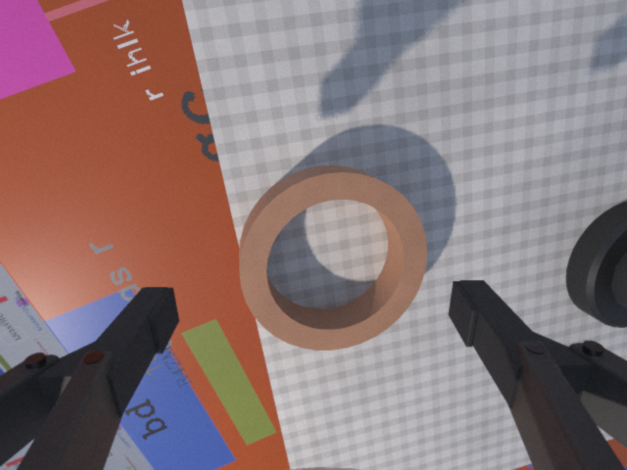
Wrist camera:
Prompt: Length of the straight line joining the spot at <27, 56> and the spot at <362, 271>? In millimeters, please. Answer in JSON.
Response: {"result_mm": 200}

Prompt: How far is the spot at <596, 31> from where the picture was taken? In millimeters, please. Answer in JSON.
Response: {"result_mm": 219}

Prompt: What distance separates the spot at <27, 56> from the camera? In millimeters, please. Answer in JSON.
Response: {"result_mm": 173}

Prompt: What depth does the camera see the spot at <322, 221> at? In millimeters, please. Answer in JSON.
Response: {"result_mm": 224}

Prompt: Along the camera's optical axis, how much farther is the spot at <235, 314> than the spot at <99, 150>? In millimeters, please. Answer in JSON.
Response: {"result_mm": 43}

